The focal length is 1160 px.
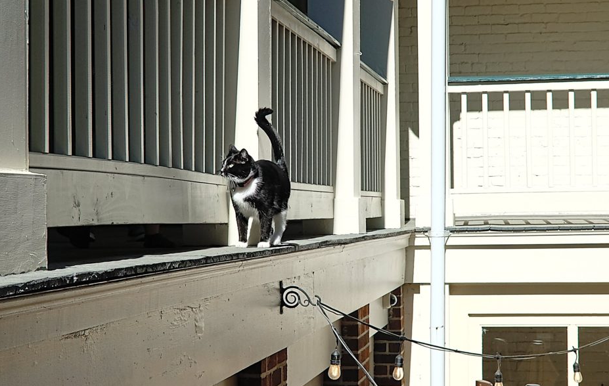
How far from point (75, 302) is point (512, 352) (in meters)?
8.82

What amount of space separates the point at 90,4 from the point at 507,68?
321 inches

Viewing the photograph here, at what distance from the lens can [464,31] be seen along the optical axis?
10.5m

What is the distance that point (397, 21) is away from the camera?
365 inches

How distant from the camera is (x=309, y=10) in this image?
610 cm

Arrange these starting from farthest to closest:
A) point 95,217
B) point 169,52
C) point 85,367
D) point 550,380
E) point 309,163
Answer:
1. point 550,380
2. point 309,163
3. point 169,52
4. point 95,217
5. point 85,367

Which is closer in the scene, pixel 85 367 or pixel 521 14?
pixel 85 367

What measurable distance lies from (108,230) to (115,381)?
11.2 ft

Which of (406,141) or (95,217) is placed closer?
(95,217)

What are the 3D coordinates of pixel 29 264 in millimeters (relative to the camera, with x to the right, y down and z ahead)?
(-487, 126, 2060)

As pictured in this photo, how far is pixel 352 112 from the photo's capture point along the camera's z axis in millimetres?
6051

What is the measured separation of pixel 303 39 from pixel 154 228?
138cm

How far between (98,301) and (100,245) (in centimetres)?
271

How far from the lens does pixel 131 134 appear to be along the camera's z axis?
9.92 feet

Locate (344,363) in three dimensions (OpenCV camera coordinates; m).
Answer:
(0.23, 0.97, 6.59)

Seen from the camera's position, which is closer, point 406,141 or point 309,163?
point 309,163

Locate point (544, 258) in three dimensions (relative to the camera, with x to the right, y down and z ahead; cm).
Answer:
(168, 46, 804)

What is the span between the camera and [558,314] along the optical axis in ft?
26.8

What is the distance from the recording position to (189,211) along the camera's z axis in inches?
133

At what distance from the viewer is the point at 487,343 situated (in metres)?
10.4

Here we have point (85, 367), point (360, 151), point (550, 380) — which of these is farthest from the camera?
point (550, 380)

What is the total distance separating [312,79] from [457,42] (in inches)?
213

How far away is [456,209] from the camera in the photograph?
8.63 meters
